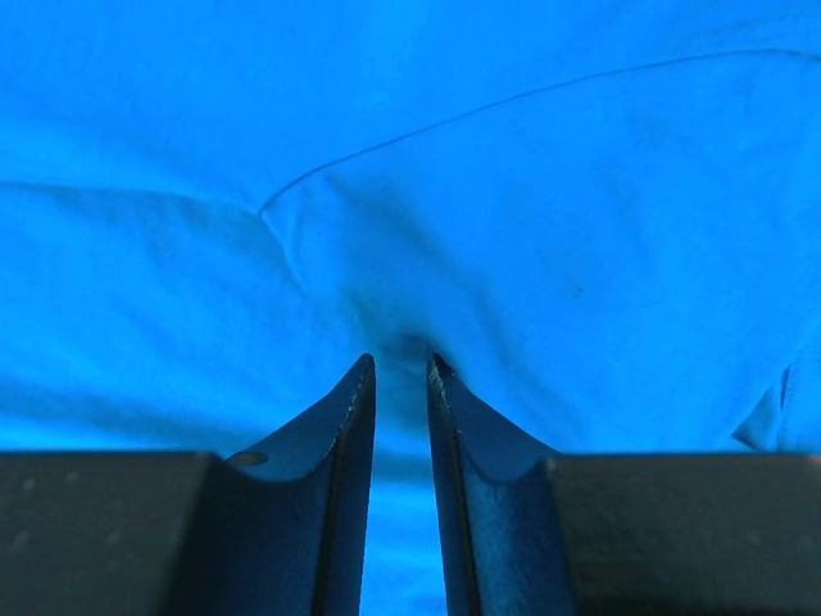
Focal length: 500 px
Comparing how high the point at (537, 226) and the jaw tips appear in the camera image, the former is higher.
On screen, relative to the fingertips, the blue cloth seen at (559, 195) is higher.
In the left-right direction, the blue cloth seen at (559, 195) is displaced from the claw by 5 cm to the right.
